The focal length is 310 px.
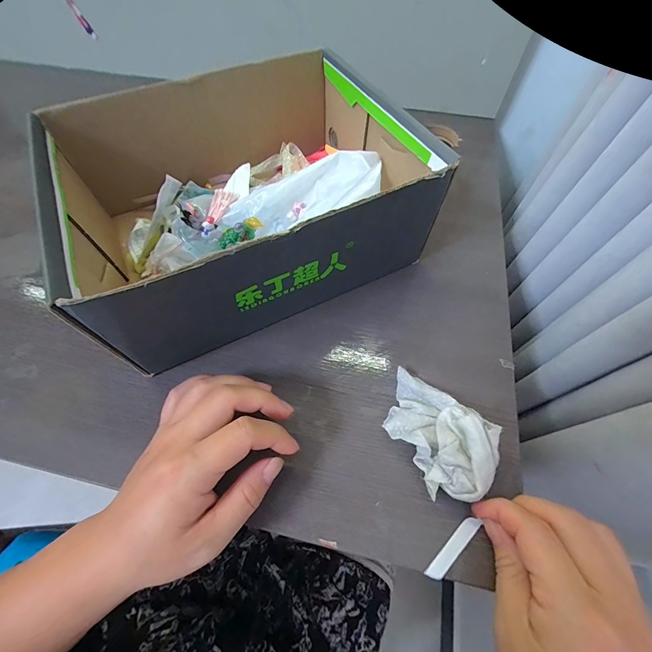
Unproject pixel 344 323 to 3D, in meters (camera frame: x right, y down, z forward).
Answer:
(0.016, -0.003, 0.284)

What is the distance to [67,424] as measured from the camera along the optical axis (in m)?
0.24

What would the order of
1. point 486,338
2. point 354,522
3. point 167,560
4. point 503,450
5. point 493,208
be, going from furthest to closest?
point 493,208 > point 486,338 > point 503,450 > point 354,522 > point 167,560

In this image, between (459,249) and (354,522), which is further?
(459,249)

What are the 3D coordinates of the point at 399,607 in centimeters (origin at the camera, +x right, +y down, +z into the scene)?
(19.4, 73.7, 81.9)

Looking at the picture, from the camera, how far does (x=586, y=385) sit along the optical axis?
0.28 metres

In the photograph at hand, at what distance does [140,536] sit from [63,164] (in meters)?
0.32

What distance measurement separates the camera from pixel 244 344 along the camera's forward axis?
28.0 centimetres

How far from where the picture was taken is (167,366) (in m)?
0.27

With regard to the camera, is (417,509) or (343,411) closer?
(417,509)

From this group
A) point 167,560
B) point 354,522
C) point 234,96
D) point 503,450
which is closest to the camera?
point 167,560

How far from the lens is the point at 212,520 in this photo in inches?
6.83

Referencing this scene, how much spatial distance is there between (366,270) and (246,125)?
0.23 metres

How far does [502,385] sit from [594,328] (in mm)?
92

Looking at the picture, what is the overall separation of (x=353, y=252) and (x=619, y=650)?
0.26m

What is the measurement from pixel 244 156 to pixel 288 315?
233 millimetres

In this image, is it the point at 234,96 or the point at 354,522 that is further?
the point at 234,96

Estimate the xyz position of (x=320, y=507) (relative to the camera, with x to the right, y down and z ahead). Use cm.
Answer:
(-0.4, 12.7, 21.8)

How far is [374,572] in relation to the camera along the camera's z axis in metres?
0.38

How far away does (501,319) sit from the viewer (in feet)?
0.95

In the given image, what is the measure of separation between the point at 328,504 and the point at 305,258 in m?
0.18

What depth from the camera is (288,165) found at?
0.35m

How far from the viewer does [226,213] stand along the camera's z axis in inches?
12.12
